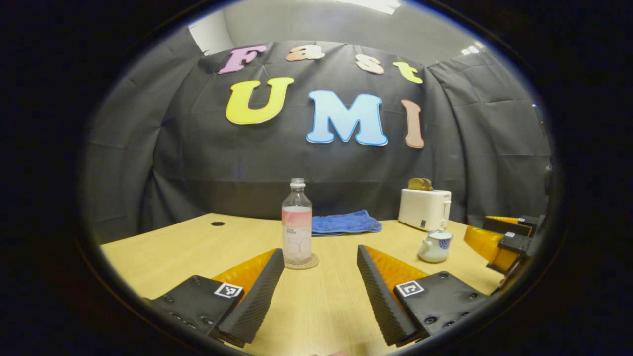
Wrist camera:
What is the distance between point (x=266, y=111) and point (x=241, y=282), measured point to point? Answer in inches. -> 29.2
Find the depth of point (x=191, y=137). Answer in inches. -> 23.9
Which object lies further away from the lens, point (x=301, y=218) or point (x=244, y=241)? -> point (x=244, y=241)
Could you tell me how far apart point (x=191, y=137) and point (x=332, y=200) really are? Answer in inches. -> 31.4
